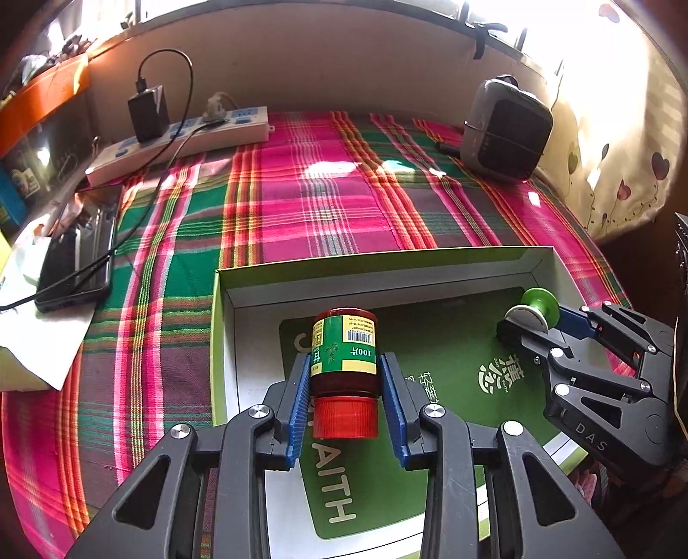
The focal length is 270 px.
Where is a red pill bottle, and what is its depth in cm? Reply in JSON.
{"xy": [345, 381], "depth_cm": 10.0}
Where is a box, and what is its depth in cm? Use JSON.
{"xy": [438, 305], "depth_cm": 16.2}
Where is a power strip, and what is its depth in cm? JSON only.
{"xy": [247, 125], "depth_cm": 24.1}
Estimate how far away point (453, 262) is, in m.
0.152
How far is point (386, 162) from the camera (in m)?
0.256
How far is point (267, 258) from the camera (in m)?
0.168
